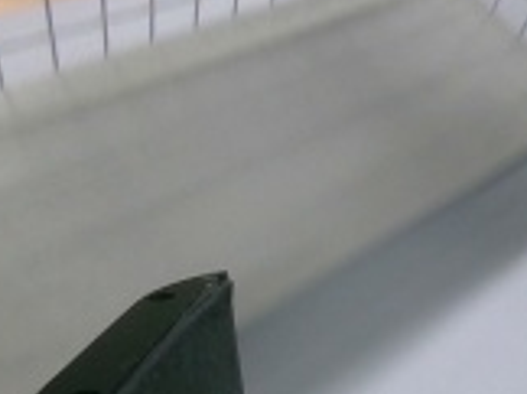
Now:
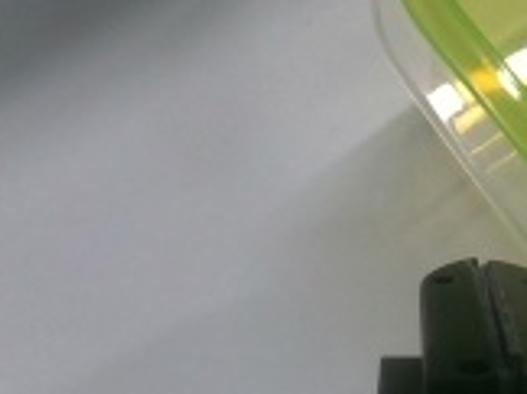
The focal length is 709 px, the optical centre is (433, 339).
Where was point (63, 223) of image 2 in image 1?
out of view
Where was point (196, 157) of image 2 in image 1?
out of view
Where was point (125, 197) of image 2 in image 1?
out of view
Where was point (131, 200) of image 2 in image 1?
out of view
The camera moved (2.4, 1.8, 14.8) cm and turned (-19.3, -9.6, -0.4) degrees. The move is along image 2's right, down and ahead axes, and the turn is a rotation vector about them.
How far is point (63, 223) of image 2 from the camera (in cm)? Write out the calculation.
Match in image 1: out of view, so can't triangulate
Depth by eye ~ 13.0 cm
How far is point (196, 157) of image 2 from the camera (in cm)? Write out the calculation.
Match in image 1: out of view, so can't triangulate
Depth by eye ~ 13.6 cm
